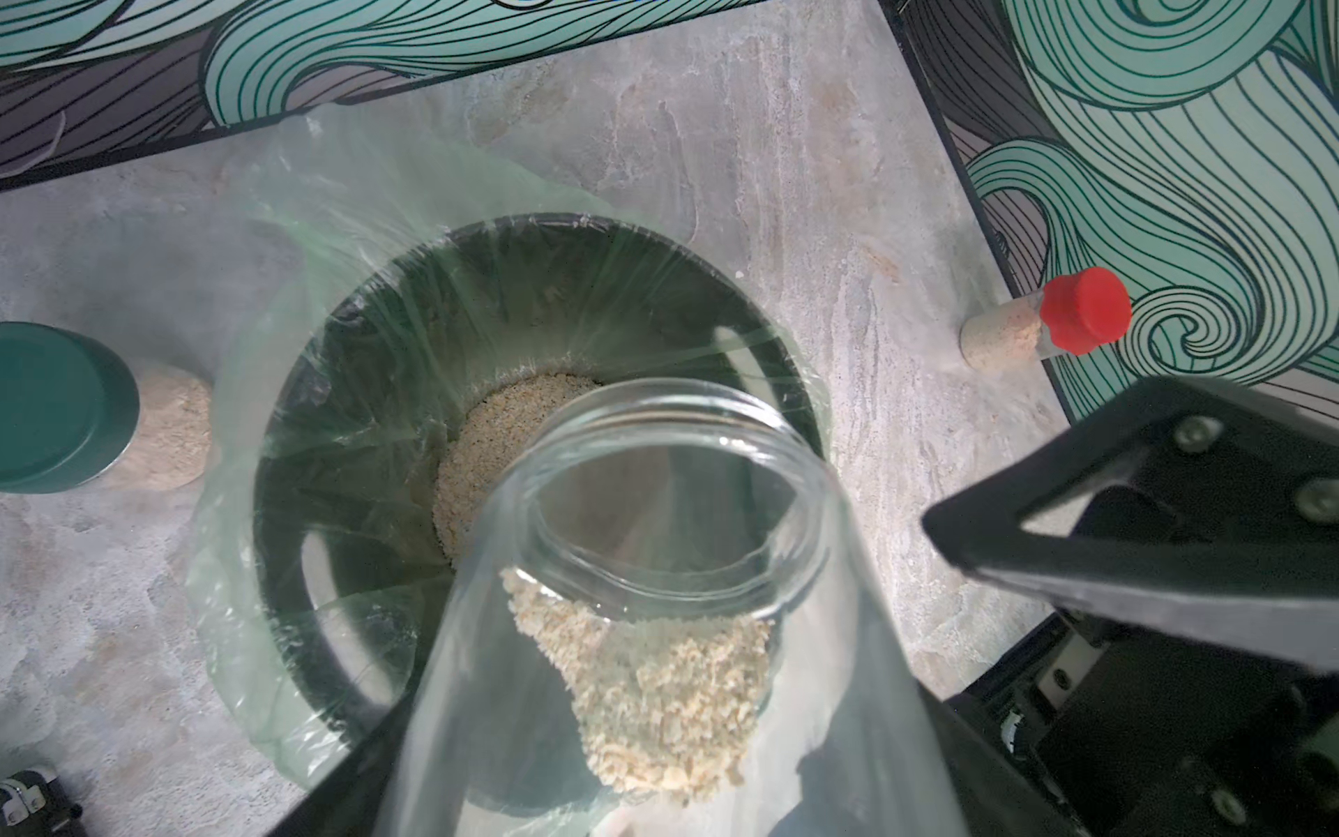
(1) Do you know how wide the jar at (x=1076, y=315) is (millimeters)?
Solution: 62 mm.
